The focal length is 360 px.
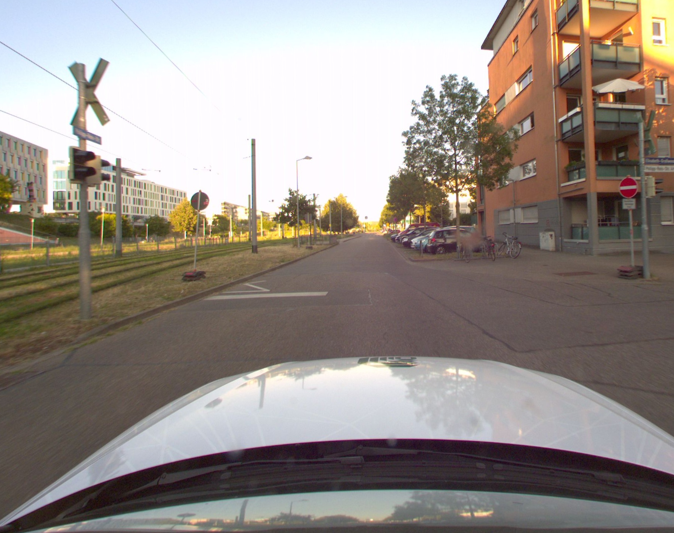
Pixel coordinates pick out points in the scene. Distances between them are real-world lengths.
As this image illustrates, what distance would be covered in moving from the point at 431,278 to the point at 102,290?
31.2ft

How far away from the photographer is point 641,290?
313 inches

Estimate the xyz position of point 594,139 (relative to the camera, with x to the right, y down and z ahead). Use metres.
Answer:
(11.44, -5.51, 14.09)

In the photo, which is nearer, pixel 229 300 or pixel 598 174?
pixel 229 300

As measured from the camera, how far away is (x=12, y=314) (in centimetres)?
793

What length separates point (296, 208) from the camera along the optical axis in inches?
1214

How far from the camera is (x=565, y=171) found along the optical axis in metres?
16.6

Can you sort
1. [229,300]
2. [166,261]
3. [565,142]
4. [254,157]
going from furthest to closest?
1. [254,157]
2. [166,261]
3. [565,142]
4. [229,300]

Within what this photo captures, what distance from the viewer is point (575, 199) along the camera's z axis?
55.2 feet

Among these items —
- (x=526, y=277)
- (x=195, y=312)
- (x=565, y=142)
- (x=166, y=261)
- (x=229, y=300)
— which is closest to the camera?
(x=195, y=312)

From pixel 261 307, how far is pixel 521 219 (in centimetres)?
2025

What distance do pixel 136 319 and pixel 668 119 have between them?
2162 centimetres

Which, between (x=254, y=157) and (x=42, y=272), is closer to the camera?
(x=42, y=272)

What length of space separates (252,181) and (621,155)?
21973 millimetres

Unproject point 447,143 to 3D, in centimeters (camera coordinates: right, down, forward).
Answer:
(521, -569, 1579)

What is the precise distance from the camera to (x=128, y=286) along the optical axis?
11428mm

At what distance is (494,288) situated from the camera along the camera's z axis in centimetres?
900

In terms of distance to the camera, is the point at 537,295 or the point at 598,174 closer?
the point at 537,295

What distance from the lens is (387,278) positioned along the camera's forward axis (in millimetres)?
11534

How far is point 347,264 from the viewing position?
16.9 meters

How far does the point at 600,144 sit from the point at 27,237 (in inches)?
3338

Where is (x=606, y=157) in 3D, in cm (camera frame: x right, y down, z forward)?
(1419, -560, 1672)

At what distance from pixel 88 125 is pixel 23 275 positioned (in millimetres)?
11934
